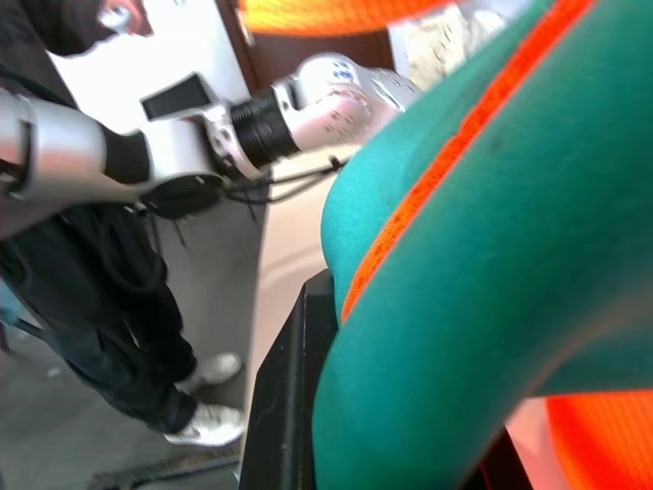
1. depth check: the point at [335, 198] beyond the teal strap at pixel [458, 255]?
yes
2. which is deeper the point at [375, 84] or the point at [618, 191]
the point at [375, 84]
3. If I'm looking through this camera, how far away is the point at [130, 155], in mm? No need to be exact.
298 mm
